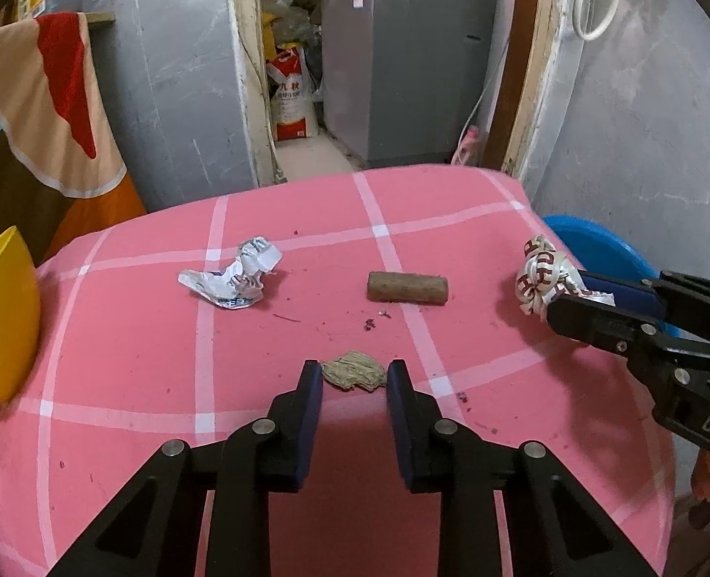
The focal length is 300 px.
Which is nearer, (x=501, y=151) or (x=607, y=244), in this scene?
(x=607, y=244)

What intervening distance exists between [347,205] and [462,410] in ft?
0.484

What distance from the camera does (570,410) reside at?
107mm

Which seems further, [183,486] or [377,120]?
[377,120]

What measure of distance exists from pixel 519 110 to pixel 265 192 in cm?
80.9

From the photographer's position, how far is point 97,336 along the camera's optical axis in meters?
0.122

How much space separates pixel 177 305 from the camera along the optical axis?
14.4 centimetres

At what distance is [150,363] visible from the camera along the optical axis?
121 mm

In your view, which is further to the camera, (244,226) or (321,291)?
(244,226)

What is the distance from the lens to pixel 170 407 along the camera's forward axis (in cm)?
11.0

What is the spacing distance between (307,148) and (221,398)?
1381mm

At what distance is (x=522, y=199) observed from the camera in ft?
0.668

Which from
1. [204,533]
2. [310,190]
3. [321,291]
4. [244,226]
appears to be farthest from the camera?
[310,190]

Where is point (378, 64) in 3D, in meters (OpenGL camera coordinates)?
(0.075, 0.697, -0.749)

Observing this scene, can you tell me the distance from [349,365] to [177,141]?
21.93 inches

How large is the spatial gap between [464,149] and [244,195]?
1071 millimetres

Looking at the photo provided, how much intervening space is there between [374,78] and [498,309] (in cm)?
92.8

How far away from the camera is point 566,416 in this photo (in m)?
0.106

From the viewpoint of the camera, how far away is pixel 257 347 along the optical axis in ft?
0.444

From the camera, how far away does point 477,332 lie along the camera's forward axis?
0.458 feet

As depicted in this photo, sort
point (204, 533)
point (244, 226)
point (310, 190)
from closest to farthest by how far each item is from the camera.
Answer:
point (204, 533) < point (244, 226) < point (310, 190)

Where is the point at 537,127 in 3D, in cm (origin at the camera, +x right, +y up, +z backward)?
(51.9, 45.8, -65.2)

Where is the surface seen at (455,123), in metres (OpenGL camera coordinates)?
(0.393, 0.642, -0.999)
